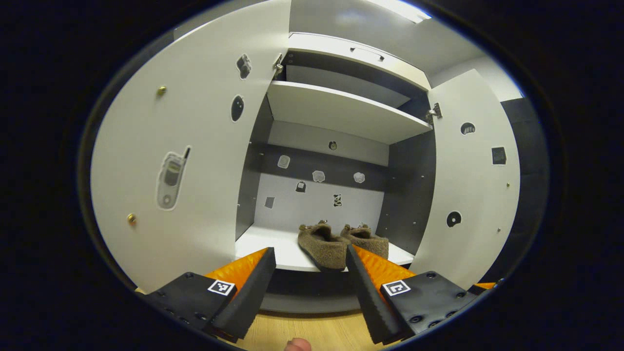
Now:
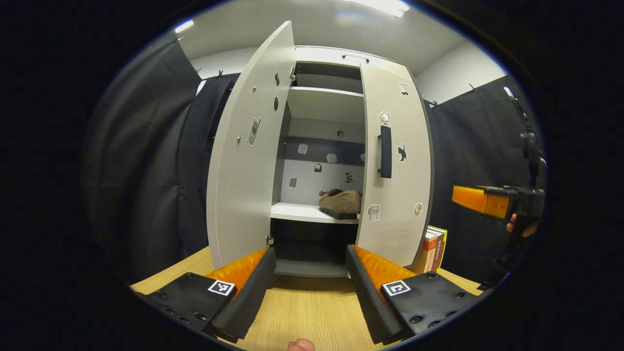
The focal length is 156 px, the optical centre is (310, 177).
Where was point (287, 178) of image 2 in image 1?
[263, 196]
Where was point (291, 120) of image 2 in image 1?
[273, 123]
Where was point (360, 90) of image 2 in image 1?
[366, 94]
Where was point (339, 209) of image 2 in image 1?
[323, 263]
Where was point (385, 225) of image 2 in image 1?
hidden
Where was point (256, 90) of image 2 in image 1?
[178, 89]
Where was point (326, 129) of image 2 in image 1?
[317, 138]
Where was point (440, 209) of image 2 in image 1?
hidden
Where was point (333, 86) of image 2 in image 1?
[332, 84]
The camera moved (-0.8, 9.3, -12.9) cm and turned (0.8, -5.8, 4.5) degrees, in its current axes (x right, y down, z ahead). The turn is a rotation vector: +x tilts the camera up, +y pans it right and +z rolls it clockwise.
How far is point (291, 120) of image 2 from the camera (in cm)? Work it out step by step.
In image 1: (273, 123)
Lens distortion: too large to triangulate
Estimated depth ≈ 65.7 cm
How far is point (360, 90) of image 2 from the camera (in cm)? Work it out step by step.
In image 1: (366, 94)
Lens distortion: too large to triangulate
Estimated depth ≈ 56.5 cm
